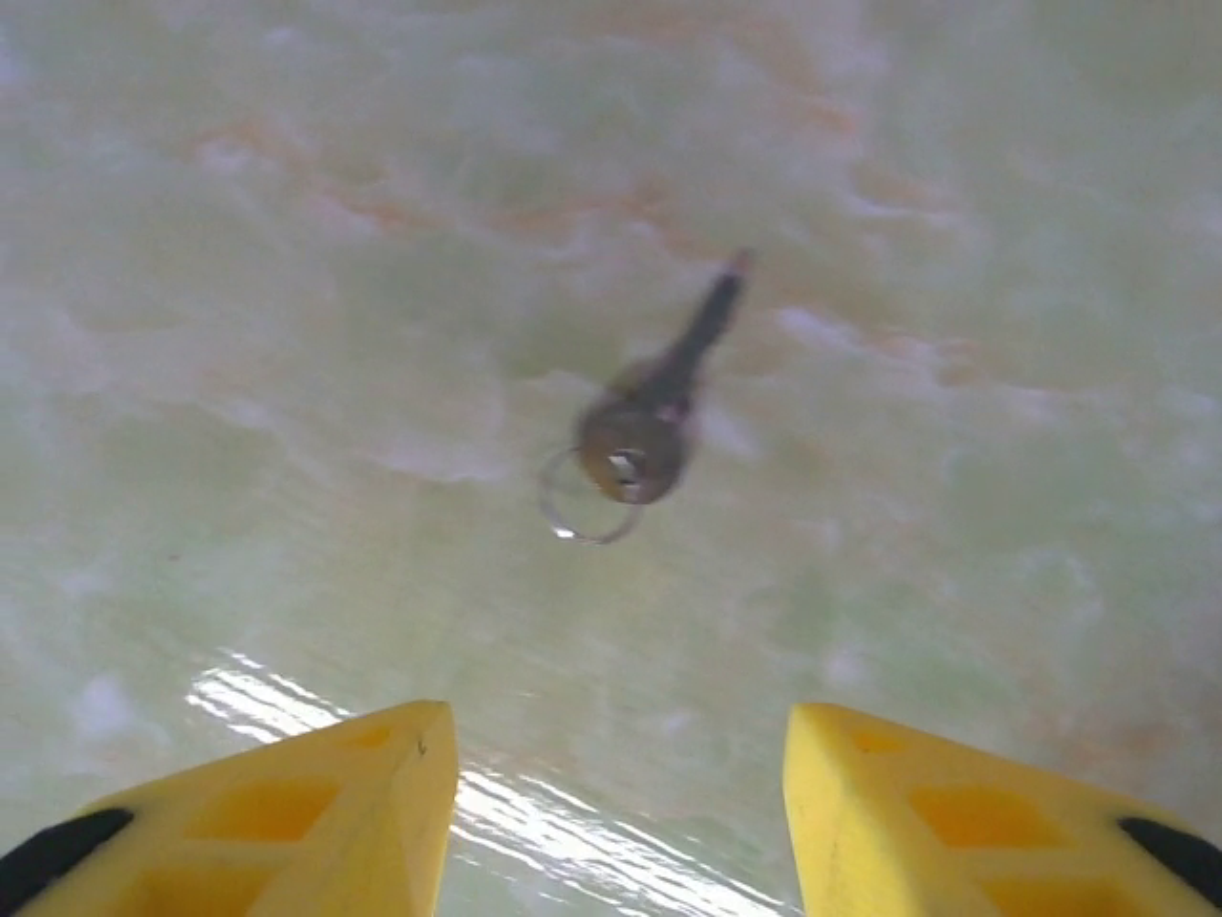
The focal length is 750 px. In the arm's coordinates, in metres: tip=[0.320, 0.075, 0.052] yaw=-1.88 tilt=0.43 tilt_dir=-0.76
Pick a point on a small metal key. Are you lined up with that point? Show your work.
Small metal key: pixel (634, 434)
Going straight down, the gripper lands at: (575, 595)
Error right in the image ≈ 0.010 m
Error up in the image ≈ 0.030 m
Image right, in the arm's axes = (cos(yaw), sin(yaw)) = (cos(-1.88), sin(-1.88)) = (-0.304, -0.953)
Image up, in the arm's axes = (-sin(yaw), cos(yaw)) = (0.953, -0.304)
Move = error right × image right + error up × image up = 0.010 × (-0.304, -0.953) + 0.030 × (0.953, -0.304) = (0.026, -0.019) m
Target = tip + move = (0.320, 0.075) + (0.026, -0.019) = (0.346, 0.056) m
Length of the move = √(0.026² + (-0.019)²) = 0.032 m
Lined up (within 0.02 m)? 0.032 ≥ 0.02, so no
